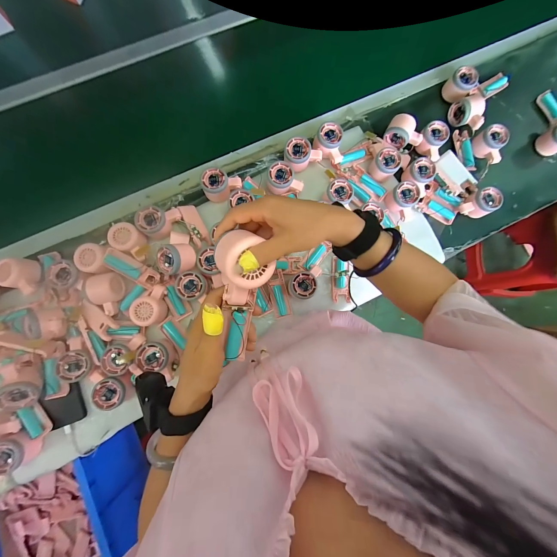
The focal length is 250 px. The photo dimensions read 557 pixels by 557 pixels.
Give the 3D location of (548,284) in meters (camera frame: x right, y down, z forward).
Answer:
(1.086, 0.025, 1.019)

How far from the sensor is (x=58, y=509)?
0.694 meters

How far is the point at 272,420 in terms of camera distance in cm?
23.7

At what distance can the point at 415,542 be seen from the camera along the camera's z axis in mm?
139

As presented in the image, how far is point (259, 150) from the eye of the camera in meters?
0.602

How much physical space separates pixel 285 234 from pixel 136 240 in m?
0.376

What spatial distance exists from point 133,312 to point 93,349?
0.361 feet

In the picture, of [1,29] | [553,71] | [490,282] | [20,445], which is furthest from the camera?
[490,282]

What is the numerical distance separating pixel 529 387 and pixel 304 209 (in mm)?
230

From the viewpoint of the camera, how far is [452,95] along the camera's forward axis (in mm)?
634

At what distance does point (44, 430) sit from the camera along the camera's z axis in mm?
481

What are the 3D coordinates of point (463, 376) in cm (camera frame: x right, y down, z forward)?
(15.6, 8.2, 21.4)

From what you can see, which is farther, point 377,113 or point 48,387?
point 377,113

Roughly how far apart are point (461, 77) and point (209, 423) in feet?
2.892

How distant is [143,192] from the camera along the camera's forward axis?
1.876ft

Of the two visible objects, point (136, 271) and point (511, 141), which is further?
point (511, 141)

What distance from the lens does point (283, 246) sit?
26.1 cm

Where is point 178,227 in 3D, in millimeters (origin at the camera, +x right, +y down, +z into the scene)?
(-219, -111, 554)

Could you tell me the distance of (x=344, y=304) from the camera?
1.854ft

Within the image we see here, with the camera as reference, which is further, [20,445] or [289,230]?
[20,445]

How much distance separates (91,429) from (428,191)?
0.896 metres

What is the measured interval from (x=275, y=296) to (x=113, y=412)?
407mm

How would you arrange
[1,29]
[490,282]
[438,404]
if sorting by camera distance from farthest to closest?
[490,282], [1,29], [438,404]
